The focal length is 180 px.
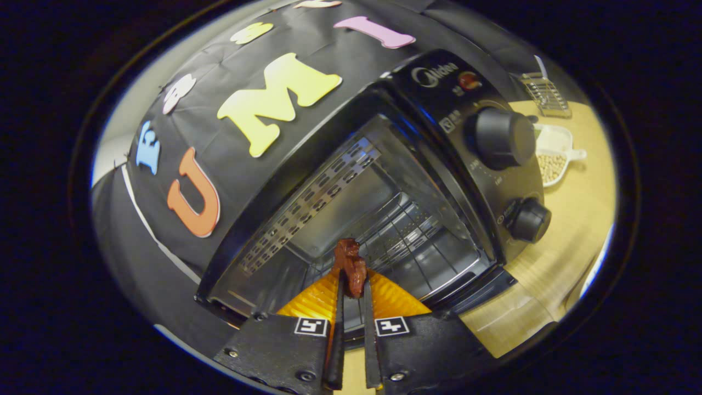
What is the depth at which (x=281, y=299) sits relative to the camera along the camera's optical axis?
19.3 cm

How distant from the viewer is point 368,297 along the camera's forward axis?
9.3 cm

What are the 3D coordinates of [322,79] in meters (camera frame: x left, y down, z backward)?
(0.095, -0.401, -0.380)

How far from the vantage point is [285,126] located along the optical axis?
41.0cm

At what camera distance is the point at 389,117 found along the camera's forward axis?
7.3 centimetres

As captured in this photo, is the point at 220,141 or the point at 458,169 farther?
the point at 220,141

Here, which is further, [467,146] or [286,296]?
[286,296]

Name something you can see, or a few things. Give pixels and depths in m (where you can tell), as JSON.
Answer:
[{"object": "open toaster oven", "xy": [351, 208], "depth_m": 0.306}, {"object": "wire rack", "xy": [417, 241]}, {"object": "reddish-brown food", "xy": [351, 264]}]

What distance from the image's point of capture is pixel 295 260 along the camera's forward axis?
0.988ft

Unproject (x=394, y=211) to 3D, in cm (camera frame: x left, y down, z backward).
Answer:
(-6.0, 1.8, -27.2)

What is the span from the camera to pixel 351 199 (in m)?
0.303

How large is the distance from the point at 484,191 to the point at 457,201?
3.0cm

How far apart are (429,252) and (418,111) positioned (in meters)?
0.155

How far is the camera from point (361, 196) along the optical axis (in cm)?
30.2

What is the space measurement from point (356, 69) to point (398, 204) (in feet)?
1.510

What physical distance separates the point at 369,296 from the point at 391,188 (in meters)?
0.230

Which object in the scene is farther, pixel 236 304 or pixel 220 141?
pixel 220 141

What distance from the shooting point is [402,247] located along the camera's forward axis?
0.201 metres
